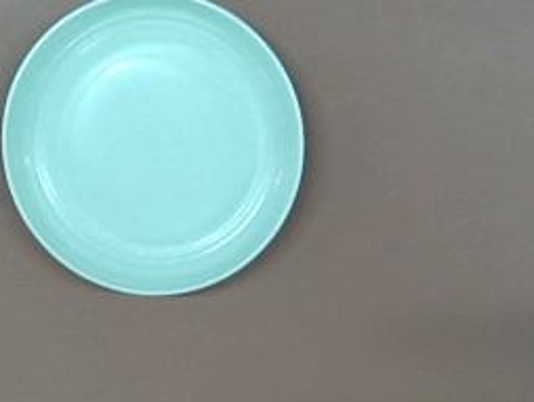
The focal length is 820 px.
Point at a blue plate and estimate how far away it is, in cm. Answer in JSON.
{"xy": [154, 137], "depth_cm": 55.4}
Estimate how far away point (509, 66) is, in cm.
54.5
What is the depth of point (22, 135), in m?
0.541
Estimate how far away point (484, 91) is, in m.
0.548
